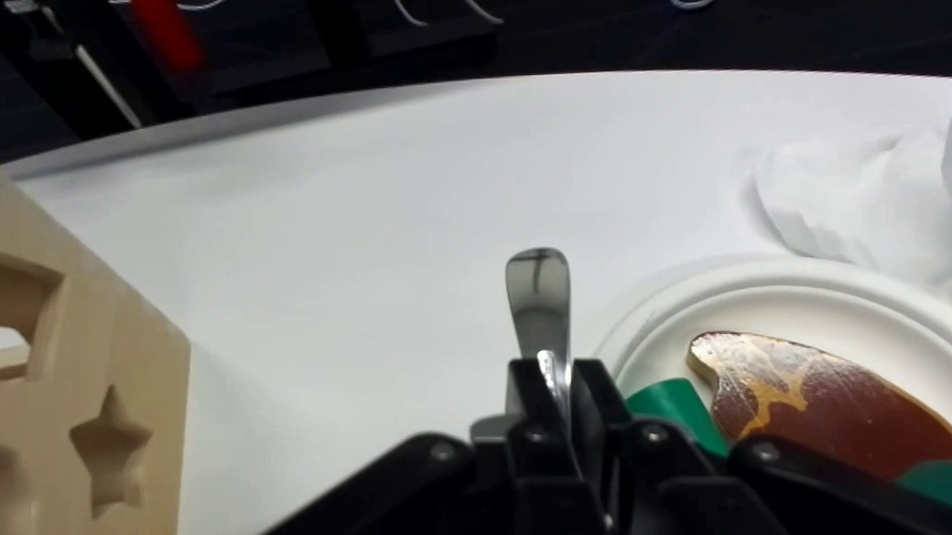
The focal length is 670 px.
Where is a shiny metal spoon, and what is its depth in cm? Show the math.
Position in the image: (535, 268)
Edge pixels: (518, 342), (569, 342)
Size in pixels = 569 - 518 = 51 px
Physical size ≈ 1.4 cm
Distance from the camera = focal length * physical size / size in pixels = 670 * 1.4 / 51 = 18.4 cm
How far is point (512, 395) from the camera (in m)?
0.16
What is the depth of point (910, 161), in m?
0.27
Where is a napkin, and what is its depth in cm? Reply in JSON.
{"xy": [892, 204], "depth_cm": 26.2}
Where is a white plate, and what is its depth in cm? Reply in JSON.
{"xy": [816, 303], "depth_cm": 24.6}
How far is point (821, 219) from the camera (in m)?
0.26
